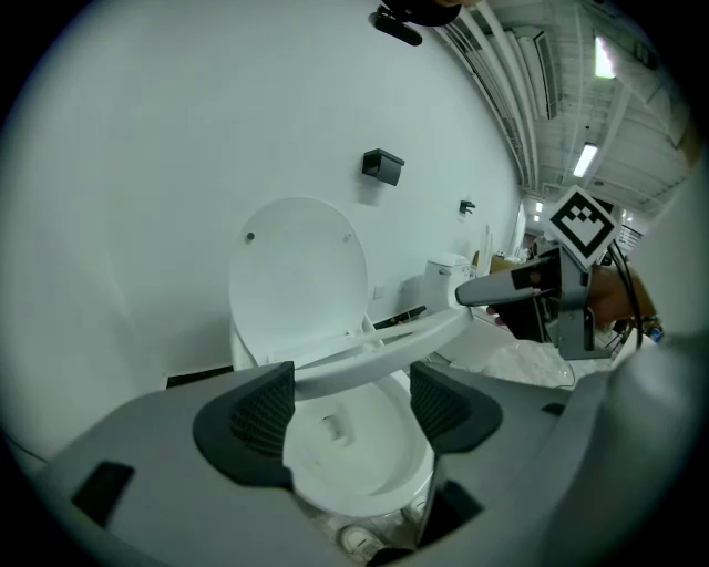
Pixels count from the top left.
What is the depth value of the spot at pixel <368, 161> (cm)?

I'd estimate 66.5 cm.

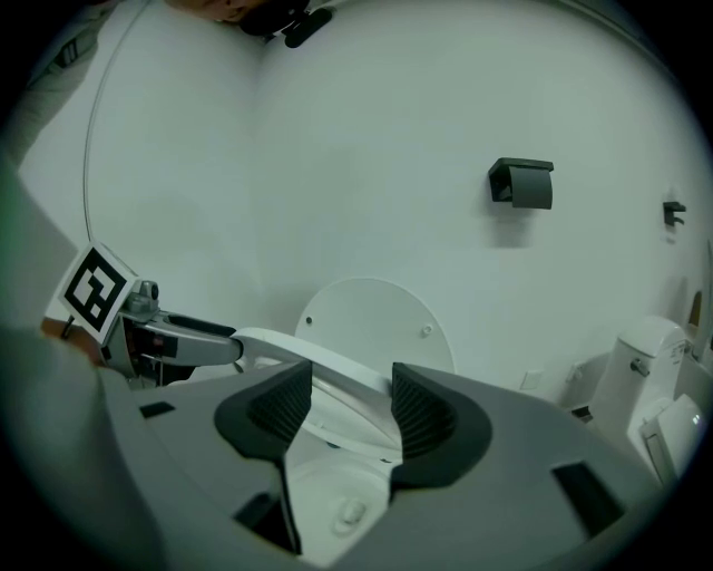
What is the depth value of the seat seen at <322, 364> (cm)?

I'd estimate 10.1 cm.

